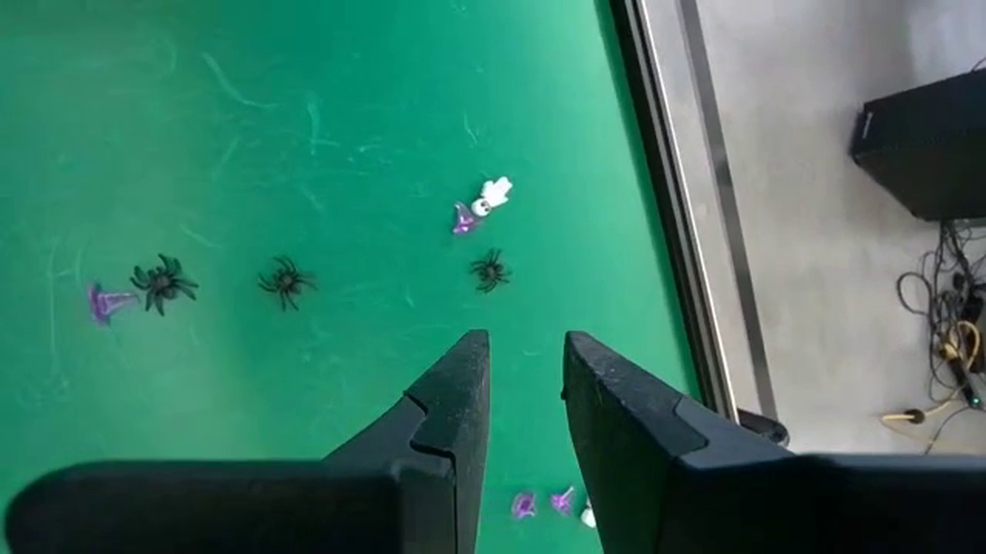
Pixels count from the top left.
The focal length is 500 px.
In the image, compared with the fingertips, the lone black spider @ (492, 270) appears higher.
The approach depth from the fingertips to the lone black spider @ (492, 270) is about 26 centimetres.
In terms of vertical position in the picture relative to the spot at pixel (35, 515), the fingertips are further up.
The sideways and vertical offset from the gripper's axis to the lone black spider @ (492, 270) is 1 centimetre to the left and 8 centimetres down.
